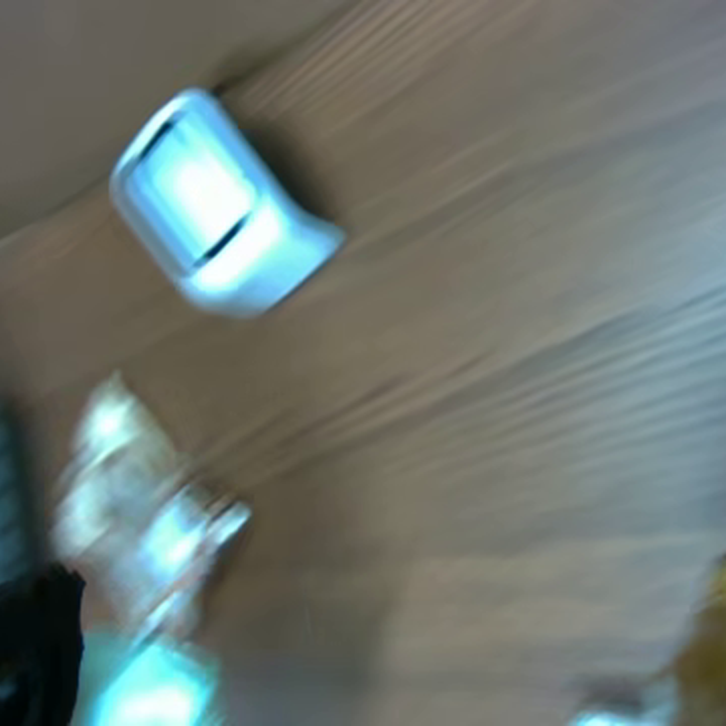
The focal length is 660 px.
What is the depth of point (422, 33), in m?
0.410
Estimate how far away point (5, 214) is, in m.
0.651
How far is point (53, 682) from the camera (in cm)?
8.8
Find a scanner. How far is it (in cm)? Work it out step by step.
Position in the image: (218, 202)
Opposite edges: (139, 133), (289, 291)
Apparent size = sqrt((289 - 139)^2 + (291 - 133)^2) = 218 px
Real size ≈ 13.9 cm
Depth = focal length * real size / apparent size = 660 * 13.9 / 218 = 42.1 cm
